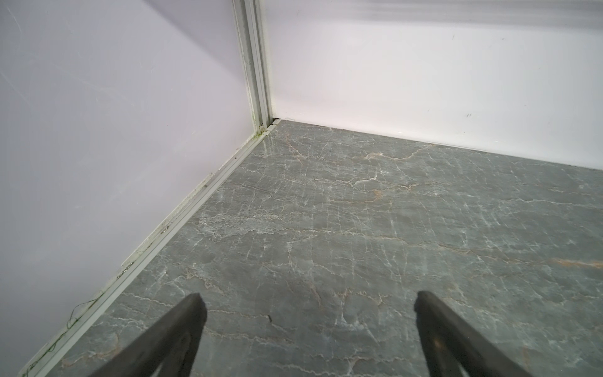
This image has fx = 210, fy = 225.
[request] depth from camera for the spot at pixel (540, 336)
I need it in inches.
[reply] 6.8 inches
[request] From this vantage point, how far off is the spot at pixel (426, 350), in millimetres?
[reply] 86 millimetres
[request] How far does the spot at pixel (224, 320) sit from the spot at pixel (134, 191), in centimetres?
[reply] 17.9 centimetres
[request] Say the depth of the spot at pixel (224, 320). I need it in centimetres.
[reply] 18.7 centimetres
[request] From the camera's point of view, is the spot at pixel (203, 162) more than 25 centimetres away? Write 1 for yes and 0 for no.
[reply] 1
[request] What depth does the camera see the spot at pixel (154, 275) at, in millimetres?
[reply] 217 millimetres
